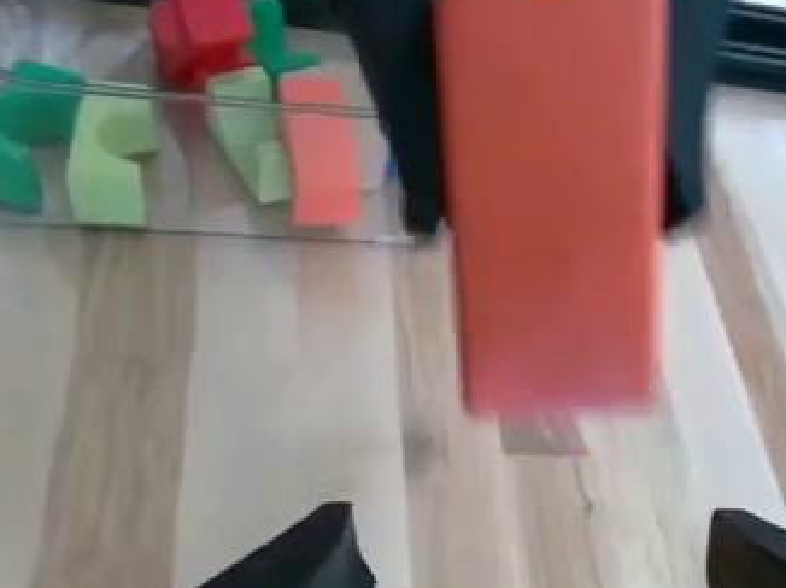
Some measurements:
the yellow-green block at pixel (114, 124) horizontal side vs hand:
left
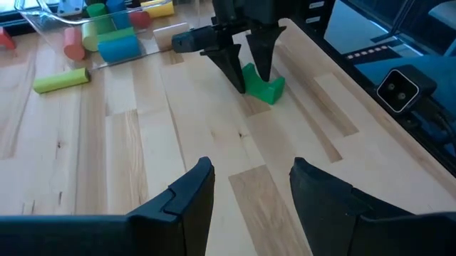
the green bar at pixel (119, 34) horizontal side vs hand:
left
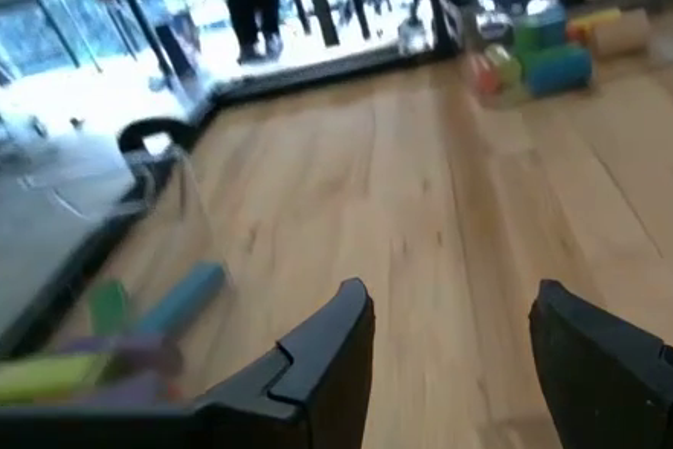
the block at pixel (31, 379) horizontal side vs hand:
left
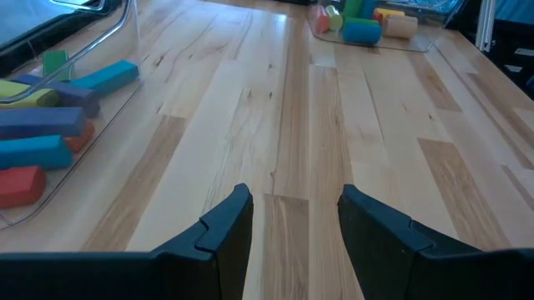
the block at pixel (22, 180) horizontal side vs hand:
left
